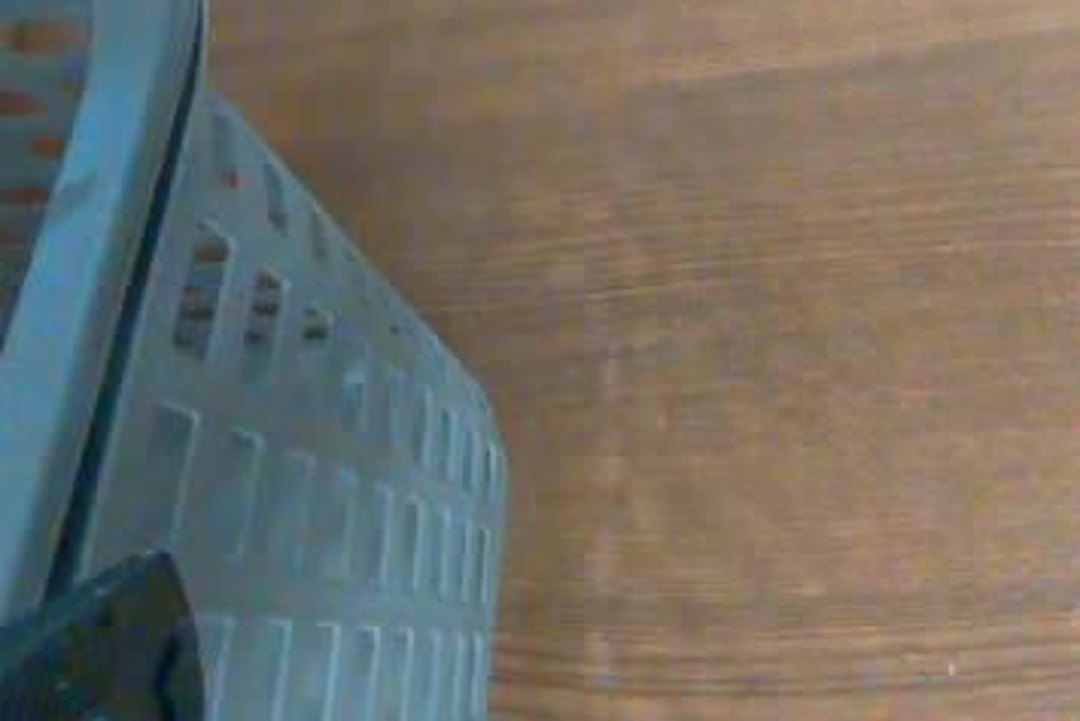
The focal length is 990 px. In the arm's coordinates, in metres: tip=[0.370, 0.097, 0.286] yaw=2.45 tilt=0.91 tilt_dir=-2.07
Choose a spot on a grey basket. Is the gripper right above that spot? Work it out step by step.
Grey basket: at (68, 354)
Spot straight below the gripper: (873, 675)
Error right in the picture ≈ -0.092 m
Error up in the picture ≈ 0.034 m
Picture right, in the arm's axes = (cos(yaw), sin(yaw)) = (cos(2.45), sin(2.45)) = (-0.770, 0.638)
Picture up, in the arm's axes = (-sin(yaw), cos(yaw)) = (-0.638, -0.770)
Move = error right × picture right + error up × picture up = -0.092 × (-0.770, 0.638) + 0.034 × (-0.638, -0.770) = (0.049, -0.085) m
Target = tip + move = (0.370, 0.097) + (0.049, -0.085) = (0.419, 0.012) m
Distance to move = √(0.049² + (-0.085)²) = 0.098 m
Lined up (within 0.02 m)? 0.098 ≥ 0.02, so no
